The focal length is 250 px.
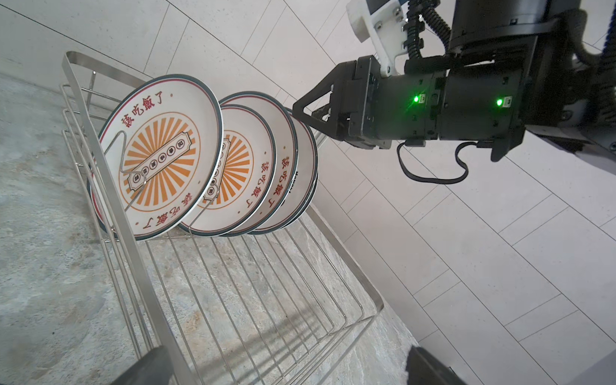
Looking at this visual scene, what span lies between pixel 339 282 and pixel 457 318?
14.27 inches

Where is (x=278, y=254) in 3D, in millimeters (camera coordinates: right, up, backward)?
(-59, -114, -474)

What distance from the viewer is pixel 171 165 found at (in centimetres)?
26.5

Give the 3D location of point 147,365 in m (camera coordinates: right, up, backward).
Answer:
(-0.050, -0.051, -0.070)

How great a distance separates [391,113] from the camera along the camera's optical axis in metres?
0.253

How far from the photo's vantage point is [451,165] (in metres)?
0.720

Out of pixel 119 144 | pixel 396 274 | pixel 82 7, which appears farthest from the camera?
pixel 396 274

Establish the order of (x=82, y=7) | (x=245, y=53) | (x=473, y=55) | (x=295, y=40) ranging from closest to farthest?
(x=473, y=55)
(x=82, y=7)
(x=245, y=53)
(x=295, y=40)

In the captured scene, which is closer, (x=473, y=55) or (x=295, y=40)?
(x=473, y=55)

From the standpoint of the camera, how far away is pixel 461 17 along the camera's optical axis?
213 millimetres

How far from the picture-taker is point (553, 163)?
623 millimetres

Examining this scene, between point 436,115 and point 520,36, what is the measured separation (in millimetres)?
65

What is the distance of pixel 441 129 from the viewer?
0.772 feet

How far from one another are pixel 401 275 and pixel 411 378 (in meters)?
0.723

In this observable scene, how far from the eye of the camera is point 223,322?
28.8 cm

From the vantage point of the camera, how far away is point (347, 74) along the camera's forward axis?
0.852 ft

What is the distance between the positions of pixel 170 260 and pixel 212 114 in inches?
7.00

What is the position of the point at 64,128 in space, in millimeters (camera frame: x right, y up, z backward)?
(-344, 84, -333)

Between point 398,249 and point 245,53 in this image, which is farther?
point 398,249

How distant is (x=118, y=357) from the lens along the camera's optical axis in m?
0.193

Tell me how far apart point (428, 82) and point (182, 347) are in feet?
1.089

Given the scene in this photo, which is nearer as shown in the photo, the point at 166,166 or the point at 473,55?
the point at 473,55

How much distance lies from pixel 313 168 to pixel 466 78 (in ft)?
0.676
